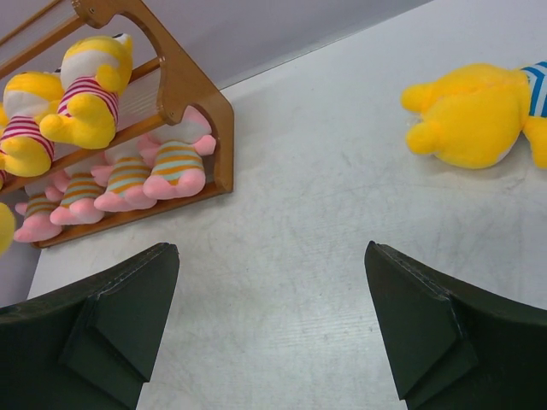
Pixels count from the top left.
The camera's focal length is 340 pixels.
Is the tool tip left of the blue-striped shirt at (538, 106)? Yep
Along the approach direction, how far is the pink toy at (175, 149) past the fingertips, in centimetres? 32.0 centimetres
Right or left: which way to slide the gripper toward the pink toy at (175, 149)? Left
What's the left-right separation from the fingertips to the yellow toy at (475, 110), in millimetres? 213 millimetres right
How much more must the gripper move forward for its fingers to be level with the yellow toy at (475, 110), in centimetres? 21.4 centimetres
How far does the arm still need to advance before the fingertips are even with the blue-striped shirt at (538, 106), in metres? 0.200 metres
